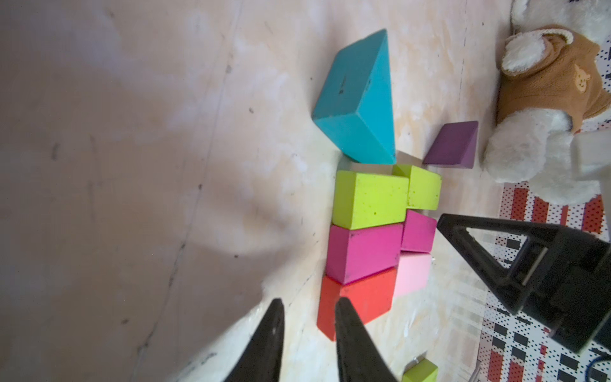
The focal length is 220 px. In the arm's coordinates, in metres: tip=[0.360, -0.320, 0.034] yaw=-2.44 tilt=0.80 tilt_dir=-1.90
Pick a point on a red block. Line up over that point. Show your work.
Red block: at (368, 292)
Where the gripper would land: (284, 292)
Gap right in the image: about 0.050 m
Gap up in the image: about -0.012 m
Image right, in the arm's axes = (cos(yaw), sin(yaw)) = (cos(-2.44), sin(-2.44)) = (-0.764, -0.645)
Image up, in the arm's axes = (-sin(yaw), cos(yaw)) = (0.645, -0.764)
Move = gap right * image right + gap up * image up = 0.050 * (-0.764, -0.645) + (-0.012) * (0.645, -0.764) = (-0.046, -0.023) m
New position = tip + move = (0.360, -0.320) + (-0.046, -0.023) = (0.314, -0.343) m
Distance to move = sqrt((-0.046)^2 + (-0.023)^2) = 0.051 m
Lined up before the move (within 0.02 m)? 0.051 >= 0.02, so no
